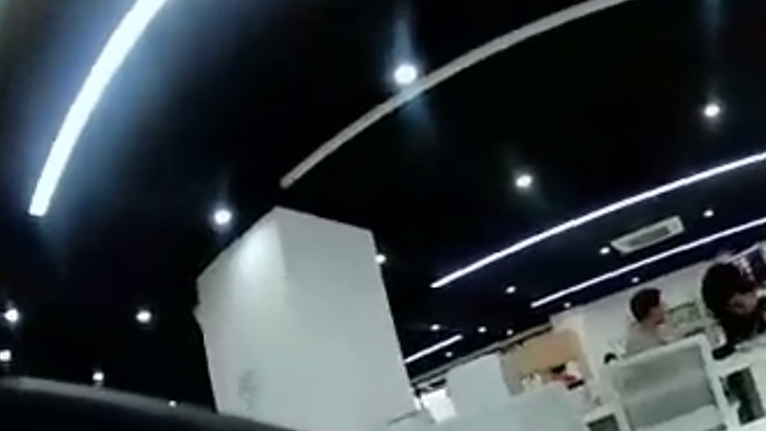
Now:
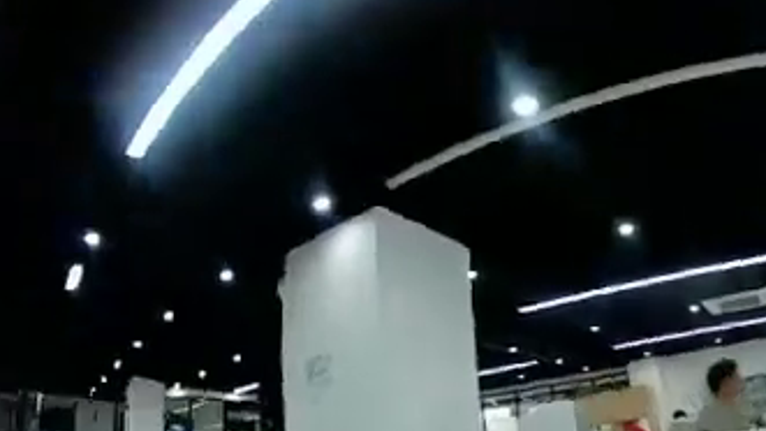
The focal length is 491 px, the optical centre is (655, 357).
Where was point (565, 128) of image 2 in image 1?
[451, 90]
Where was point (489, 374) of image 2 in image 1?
[416, 358]
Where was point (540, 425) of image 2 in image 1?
[468, 381]
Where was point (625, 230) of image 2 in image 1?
[523, 183]
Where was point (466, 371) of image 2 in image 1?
[391, 357]
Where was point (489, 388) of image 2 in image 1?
[419, 373]
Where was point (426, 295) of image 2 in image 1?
[338, 287]
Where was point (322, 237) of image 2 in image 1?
[229, 251]
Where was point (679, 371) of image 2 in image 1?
[601, 314]
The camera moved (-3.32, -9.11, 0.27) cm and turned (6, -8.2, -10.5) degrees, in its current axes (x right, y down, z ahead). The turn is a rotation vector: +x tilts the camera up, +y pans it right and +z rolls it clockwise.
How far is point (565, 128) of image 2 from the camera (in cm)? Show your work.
Match in image 1: (451, 90)
Lens distortion: too large to triangulate
Depth ≈ 291.2 cm
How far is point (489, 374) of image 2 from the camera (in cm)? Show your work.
Match in image 1: (416, 358)
Lens distortion: too large to triangulate
Depth ≈ 510.1 cm
